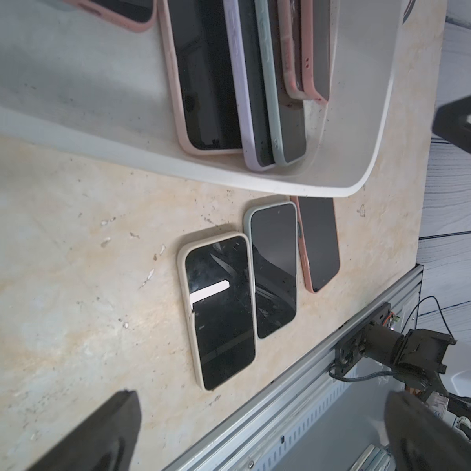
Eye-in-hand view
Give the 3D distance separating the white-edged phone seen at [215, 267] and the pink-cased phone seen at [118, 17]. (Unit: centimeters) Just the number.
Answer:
17.9
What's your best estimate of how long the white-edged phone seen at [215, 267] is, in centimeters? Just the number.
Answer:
14.6
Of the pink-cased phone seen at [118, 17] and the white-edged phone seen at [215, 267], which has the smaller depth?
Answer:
pink-cased phone
